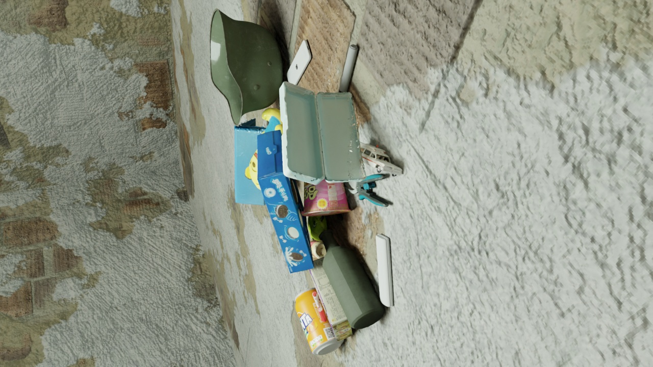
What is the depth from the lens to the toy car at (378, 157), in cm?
77.0
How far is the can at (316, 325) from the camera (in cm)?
110.8
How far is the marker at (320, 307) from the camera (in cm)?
100.3
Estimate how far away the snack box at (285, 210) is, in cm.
96.9
